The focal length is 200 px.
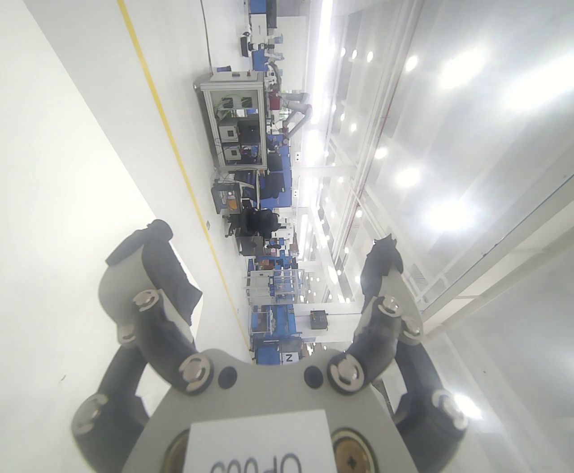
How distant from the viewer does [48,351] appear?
296mm

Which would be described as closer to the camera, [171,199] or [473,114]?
[171,199]

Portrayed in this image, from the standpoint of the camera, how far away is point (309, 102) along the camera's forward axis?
3.383 m

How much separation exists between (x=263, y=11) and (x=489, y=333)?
9.478 m

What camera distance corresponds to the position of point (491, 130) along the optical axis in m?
3.440

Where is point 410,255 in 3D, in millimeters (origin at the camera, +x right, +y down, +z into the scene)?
(3691, 551, 5492)

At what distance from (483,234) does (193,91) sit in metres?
5.392

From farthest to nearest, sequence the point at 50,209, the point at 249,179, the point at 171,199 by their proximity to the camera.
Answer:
the point at 249,179 → the point at 171,199 → the point at 50,209

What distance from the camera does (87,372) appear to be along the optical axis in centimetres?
35.6

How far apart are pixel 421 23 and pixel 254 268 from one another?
772.4 cm

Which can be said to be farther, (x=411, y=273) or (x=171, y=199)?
(x=411, y=273)

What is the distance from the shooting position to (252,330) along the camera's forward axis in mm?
6801

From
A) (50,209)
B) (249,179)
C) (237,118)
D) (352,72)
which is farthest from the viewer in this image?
(352,72)

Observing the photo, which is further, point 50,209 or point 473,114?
point 473,114

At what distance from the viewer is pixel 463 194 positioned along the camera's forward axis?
13.061 ft

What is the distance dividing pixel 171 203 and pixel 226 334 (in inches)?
116.66

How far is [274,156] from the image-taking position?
3.819 m

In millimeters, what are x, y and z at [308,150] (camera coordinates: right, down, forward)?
(1232, -3188, 7545)

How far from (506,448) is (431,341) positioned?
242.6cm

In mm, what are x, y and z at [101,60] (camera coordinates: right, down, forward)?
(-1070, -1069, 1223)

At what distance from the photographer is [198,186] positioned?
8.893 feet

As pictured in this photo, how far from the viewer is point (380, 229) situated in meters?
6.183

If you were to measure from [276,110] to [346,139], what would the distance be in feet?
14.953
